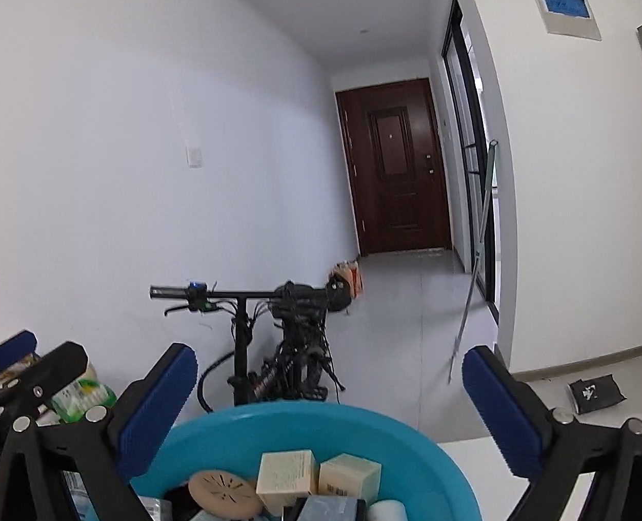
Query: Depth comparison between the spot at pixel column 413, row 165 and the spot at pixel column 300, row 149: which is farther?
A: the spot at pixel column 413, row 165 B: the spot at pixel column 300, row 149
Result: A
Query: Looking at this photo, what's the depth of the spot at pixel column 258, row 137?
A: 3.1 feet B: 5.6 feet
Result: B
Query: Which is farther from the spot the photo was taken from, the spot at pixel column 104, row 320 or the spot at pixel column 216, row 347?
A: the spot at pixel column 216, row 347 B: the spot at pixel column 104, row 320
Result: A
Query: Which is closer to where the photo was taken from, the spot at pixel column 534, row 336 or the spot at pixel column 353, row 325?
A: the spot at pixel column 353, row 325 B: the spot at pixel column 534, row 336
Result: B
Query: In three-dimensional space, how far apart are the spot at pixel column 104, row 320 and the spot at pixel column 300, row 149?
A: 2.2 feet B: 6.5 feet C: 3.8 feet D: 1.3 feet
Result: B
